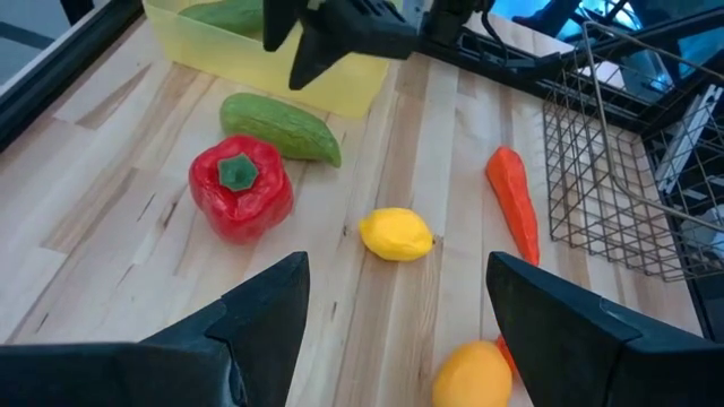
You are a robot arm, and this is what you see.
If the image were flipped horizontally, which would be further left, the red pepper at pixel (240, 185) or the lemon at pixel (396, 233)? The lemon
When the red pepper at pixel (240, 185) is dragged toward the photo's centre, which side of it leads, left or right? Right
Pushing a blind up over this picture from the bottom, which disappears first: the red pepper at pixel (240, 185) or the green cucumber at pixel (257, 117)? The red pepper
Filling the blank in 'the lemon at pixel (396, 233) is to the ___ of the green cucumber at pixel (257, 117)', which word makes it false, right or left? Left
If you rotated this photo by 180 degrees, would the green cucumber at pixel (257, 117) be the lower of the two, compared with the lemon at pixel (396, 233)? Yes
